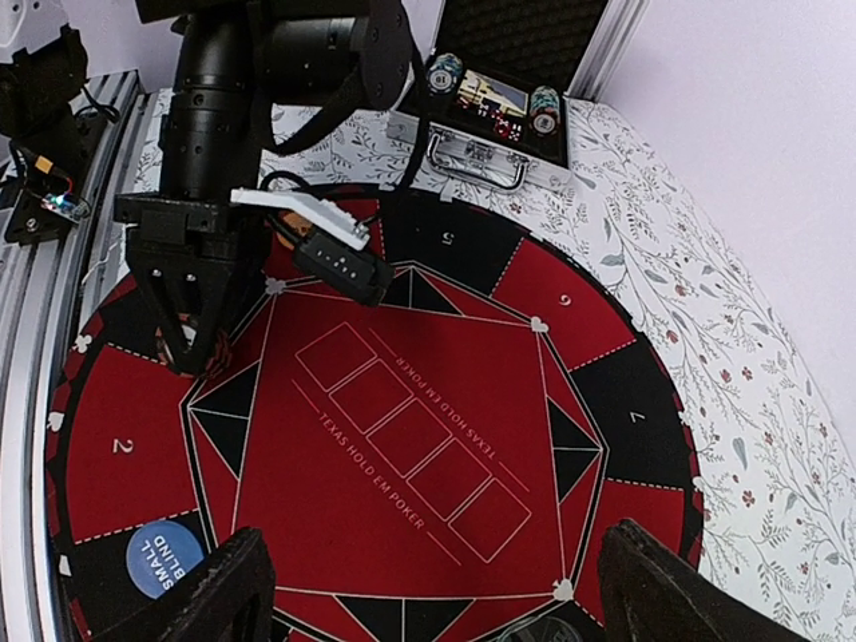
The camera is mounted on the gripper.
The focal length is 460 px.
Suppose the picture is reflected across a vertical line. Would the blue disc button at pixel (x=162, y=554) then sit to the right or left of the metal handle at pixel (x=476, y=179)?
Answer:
right
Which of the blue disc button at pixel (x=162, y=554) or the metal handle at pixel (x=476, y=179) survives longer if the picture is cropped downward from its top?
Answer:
the blue disc button
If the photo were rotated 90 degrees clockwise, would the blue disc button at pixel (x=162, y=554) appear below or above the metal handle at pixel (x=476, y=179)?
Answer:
above
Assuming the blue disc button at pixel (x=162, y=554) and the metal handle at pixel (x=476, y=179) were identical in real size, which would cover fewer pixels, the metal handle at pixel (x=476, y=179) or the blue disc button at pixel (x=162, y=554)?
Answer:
the metal handle
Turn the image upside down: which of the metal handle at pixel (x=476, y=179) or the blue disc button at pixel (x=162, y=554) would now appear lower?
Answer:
the metal handle
